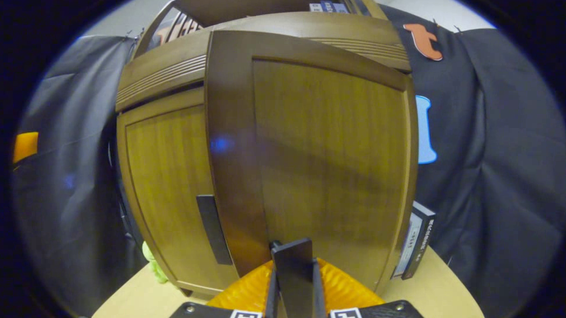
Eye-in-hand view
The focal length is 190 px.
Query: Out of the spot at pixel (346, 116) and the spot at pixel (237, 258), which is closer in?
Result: the spot at pixel (237, 258)
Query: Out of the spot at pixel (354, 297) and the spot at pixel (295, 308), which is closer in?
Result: the spot at pixel (354, 297)
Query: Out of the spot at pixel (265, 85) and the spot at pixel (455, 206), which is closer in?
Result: the spot at pixel (265, 85)
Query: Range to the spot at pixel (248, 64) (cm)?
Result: 11.0 cm
